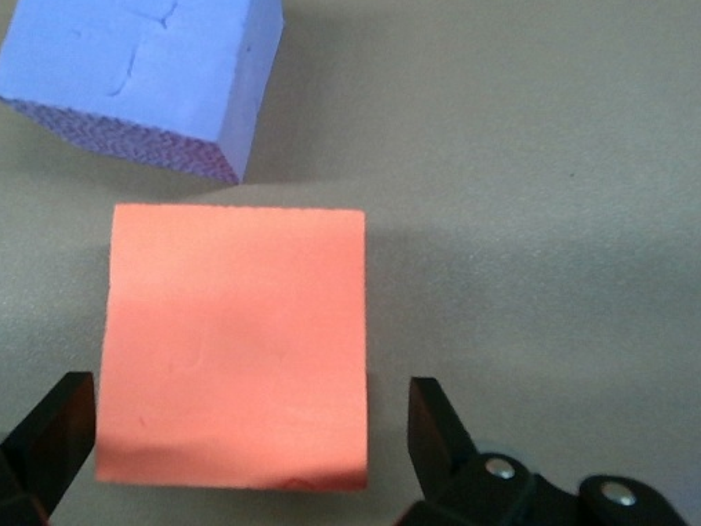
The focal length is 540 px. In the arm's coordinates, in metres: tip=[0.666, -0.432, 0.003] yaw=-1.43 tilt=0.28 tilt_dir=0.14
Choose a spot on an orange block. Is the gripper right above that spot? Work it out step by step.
Orange block: at (236, 333)
Spot straight below the gripper: (252, 402)
Error right in the picture ≈ 0.000 m
Error up in the picture ≈ 0.023 m
Picture right, in the arm's axes = (cos(yaw), sin(yaw)) = (cos(-1.43), sin(-1.43)) = (0.140, -0.990)
Picture up, in the arm's axes = (-sin(yaw), cos(yaw)) = (0.990, 0.140)
Move = error right × picture right + error up × picture up = 0.000 × (0.140, -0.990) + 0.023 × (0.990, 0.140) = (0.023, 0.003) m
New position = tip + move = (0.666, -0.432) + (0.023, 0.003) = (0.689, -0.429) m
Distance to move = √(0.023² + 0.003²) = 0.023 m
Lined up (within 0.02 m)? 0.023 ≥ 0.02, so no
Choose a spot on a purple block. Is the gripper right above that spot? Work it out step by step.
Purple block: at (137, 29)
Spot straight below the gripper: (252, 402)
Error right in the picture ≈ -0.024 m
Error up in the picture ≈ 0.096 m
Picture right, in the arm's axes = (cos(yaw), sin(yaw)) = (cos(-1.43), sin(-1.43)) = (0.140, -0.990)
Picture up, in the arm's axes = (-sin(yaw), cos(yaw)) = (0.990, 0.140)
Move = error right × picture right + error up × picture up = -0.024 × (0.140, -0.990) + 0.096 × (0.990, 0.140) = (0.092, 0.037) m
New position = tip + move = (0.666, -0.432) + (0.092, 0.037) = (0.758, -0.395) m
Distance to move = √(0.092² + 0.037²) = 0.099 m
Lined up (within 0.02 m)? 0.099 ≥ 0.02, so no
